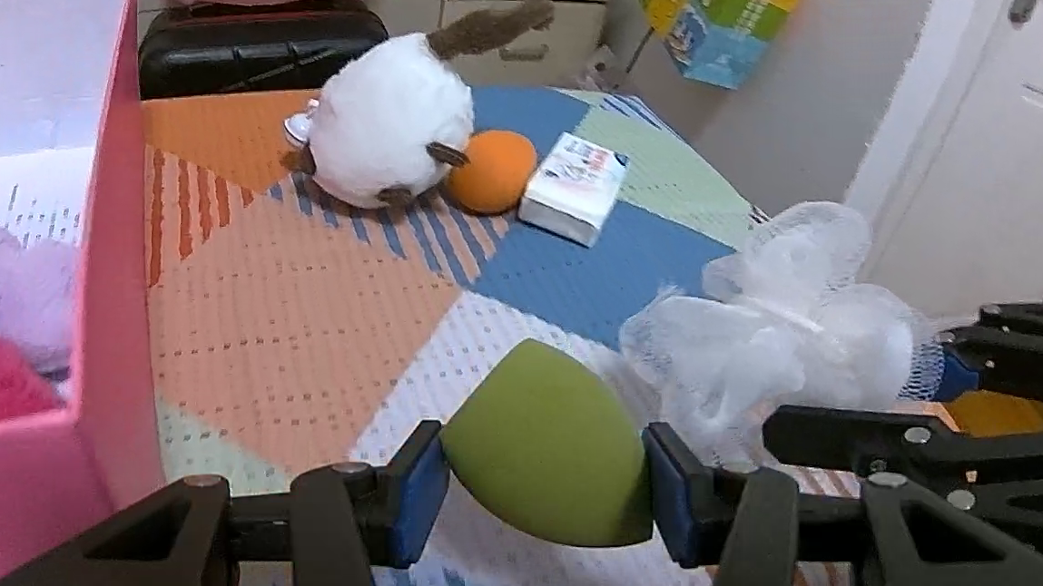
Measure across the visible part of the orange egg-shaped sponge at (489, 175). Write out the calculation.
Actual size ≈ 4.6 cm
Opposite edges: (471, 214), (510, 132)
Size in the image = √((510 − 471)² + (214 − 132)²) = 91 px
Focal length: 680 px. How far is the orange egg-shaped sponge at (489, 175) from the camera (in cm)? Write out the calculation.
Distance = focal length × actual size / size in the image = 680 × 4.6 / 91 = 34.4 cm
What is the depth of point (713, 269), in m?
0.203
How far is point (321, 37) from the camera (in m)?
0.811
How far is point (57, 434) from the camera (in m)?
0.084
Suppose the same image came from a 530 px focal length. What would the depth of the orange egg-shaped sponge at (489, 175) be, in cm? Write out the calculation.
Distance = focal length × actual size / size in the image = 530 × 4.6 / 91 = 26.8 cm
